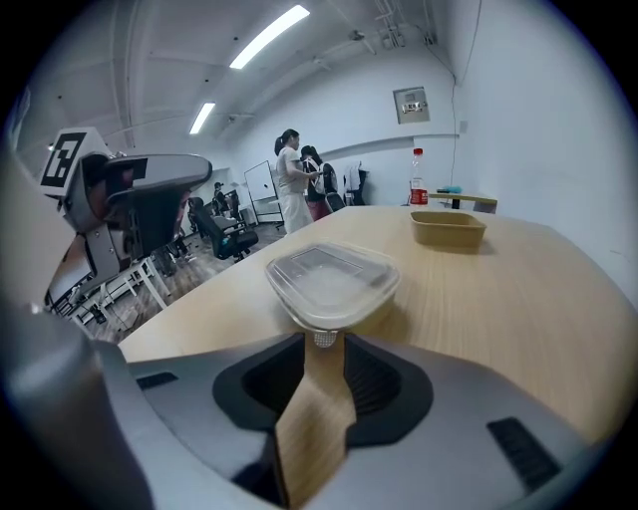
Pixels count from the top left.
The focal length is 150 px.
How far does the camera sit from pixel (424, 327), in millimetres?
137 millimetres

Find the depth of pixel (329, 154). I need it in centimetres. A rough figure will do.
255 centimetres

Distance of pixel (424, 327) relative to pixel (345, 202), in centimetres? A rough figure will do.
281 centimetres

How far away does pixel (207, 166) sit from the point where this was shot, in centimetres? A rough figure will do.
12 centimetres

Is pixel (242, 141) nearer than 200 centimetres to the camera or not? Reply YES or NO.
NO

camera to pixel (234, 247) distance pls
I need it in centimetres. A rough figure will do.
162 centimetres

